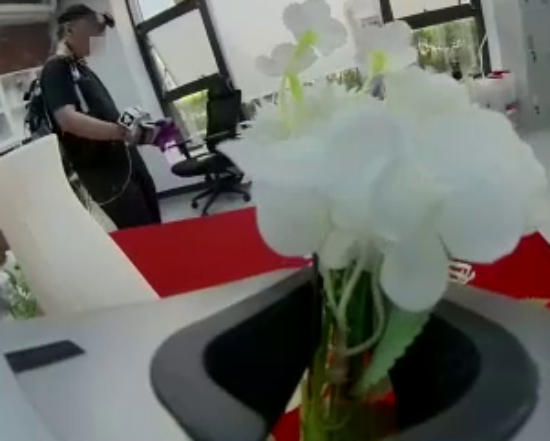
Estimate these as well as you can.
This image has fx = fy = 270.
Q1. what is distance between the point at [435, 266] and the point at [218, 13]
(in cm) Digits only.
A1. 316

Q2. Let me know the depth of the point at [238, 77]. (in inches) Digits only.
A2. 107

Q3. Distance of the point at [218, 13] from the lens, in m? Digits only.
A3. 2.37

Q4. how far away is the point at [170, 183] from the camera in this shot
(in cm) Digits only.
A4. 342

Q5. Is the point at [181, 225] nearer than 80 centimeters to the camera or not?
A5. Yep.

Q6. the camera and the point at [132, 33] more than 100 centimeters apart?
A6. Yep.

